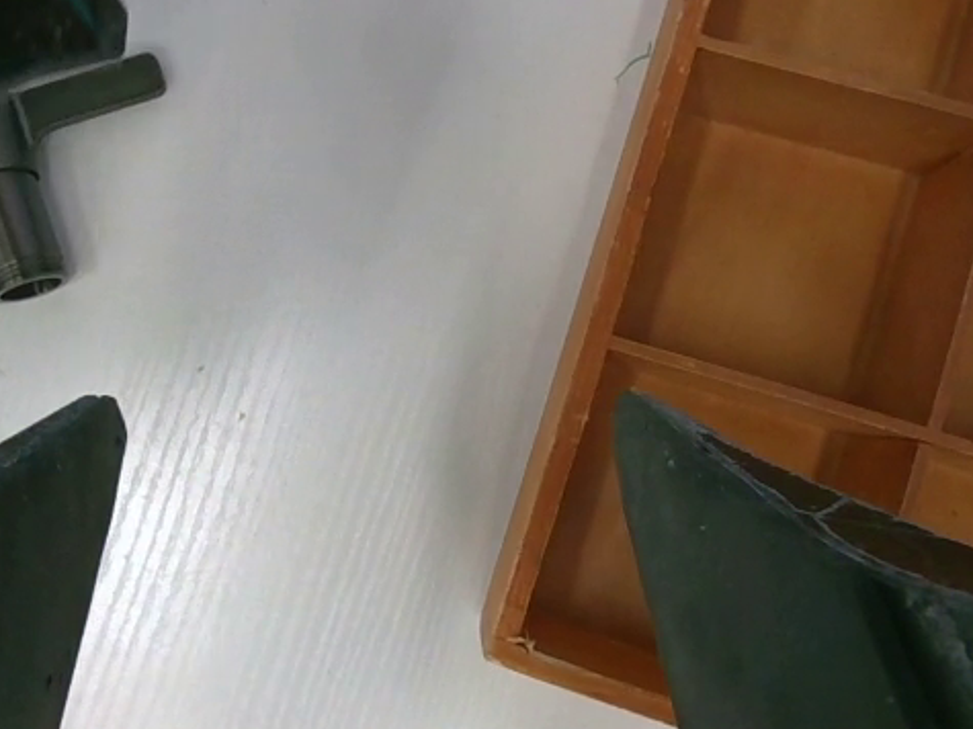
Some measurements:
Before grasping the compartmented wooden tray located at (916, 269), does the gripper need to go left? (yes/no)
no
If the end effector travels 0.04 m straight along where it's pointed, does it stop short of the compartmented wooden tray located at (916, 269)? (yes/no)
yes
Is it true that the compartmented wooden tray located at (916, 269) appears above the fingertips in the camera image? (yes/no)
yes
